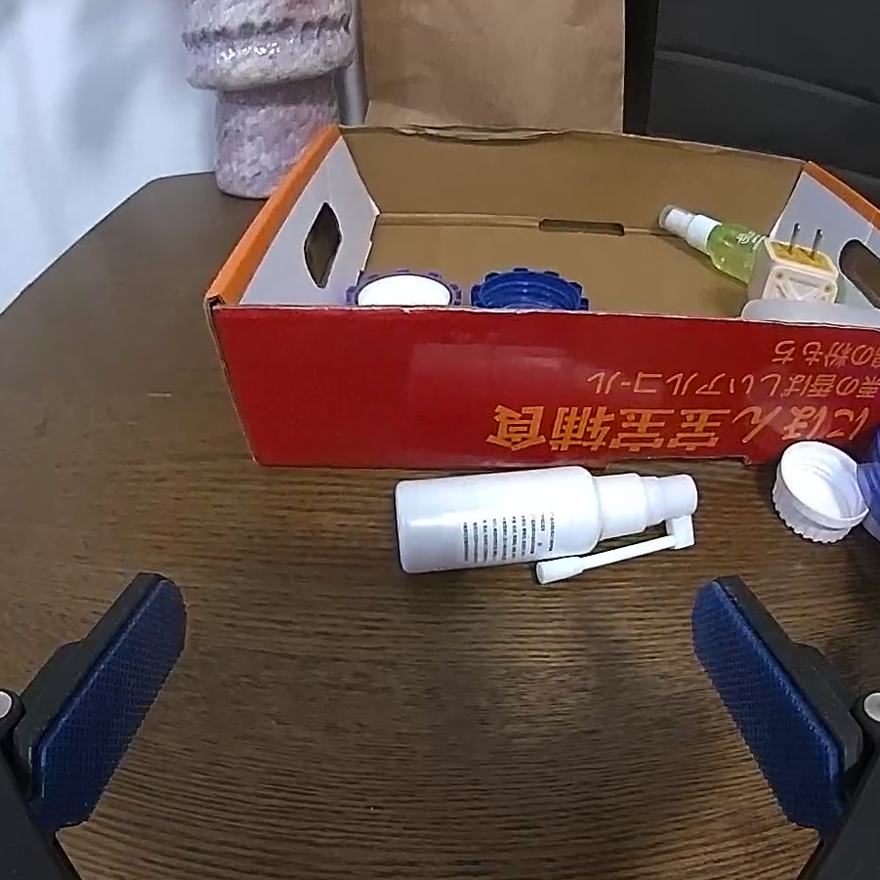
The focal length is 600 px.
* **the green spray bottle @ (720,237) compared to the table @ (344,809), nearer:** The table
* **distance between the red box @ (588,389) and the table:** 14.2 cm
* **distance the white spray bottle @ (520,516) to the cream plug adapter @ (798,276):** 19.3 cm
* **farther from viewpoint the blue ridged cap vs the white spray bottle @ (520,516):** The blue ridged cap
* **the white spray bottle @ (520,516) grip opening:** 3.4 cm
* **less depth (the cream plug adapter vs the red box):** The red box
